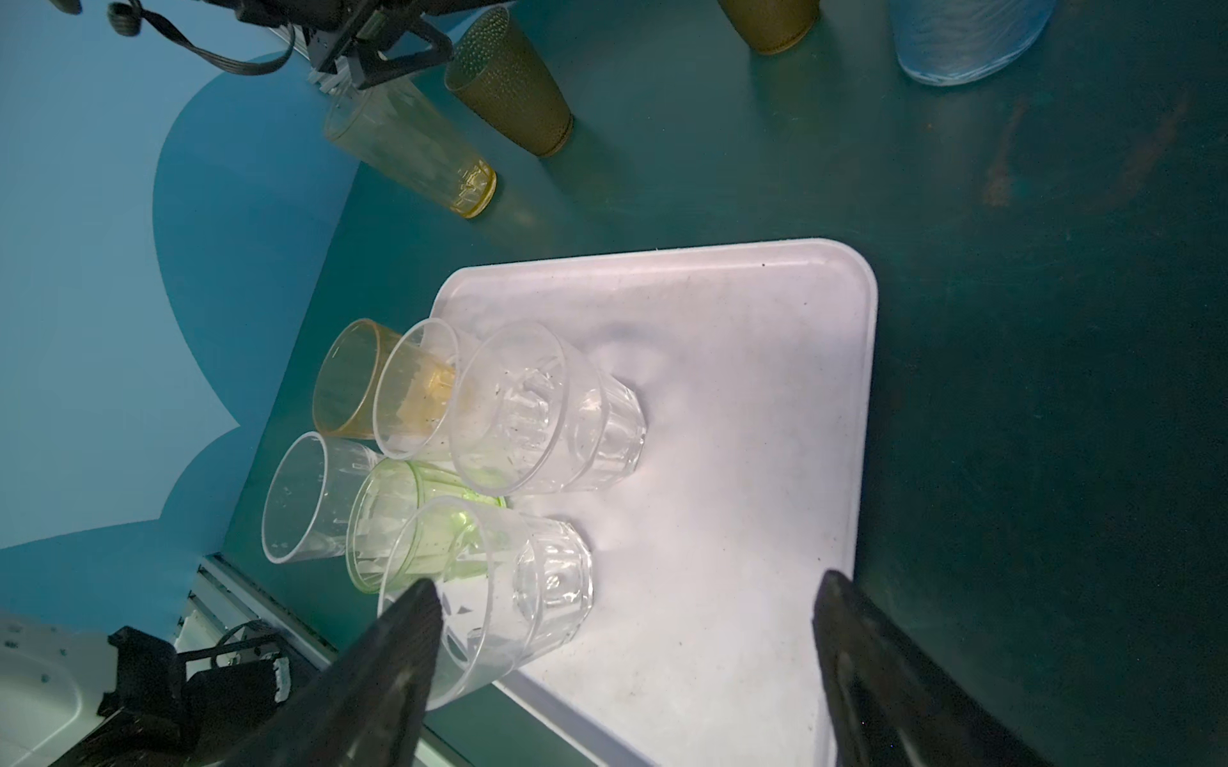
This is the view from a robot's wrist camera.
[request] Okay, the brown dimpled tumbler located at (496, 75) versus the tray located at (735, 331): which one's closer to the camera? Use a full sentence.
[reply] Checking the brown dimpled tumbler located at (496, 75) against the tray located at (735, 331), the one with less depth is the tray.
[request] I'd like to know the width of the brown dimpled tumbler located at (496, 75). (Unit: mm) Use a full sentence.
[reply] The real-world width of the brown dimpled tumbler located at (496, 75) is close to 69 mm.
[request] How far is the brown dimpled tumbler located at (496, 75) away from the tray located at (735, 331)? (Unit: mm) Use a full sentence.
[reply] A straight line from the brown dimpled tumbler located at (496, 75) to the tray located at (735, 331) would be 271 mm long.
